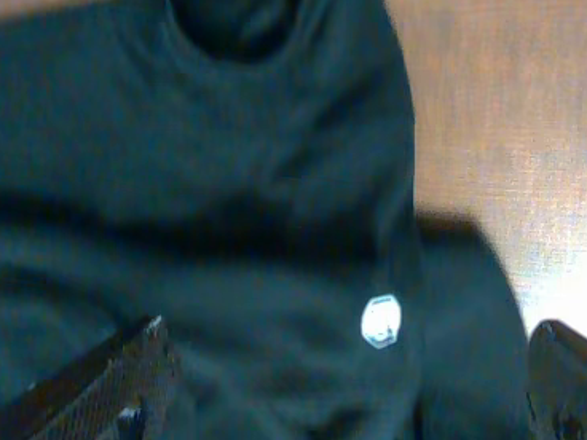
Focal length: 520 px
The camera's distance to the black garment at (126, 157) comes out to 32 cm.
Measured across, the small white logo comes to 2 cm.
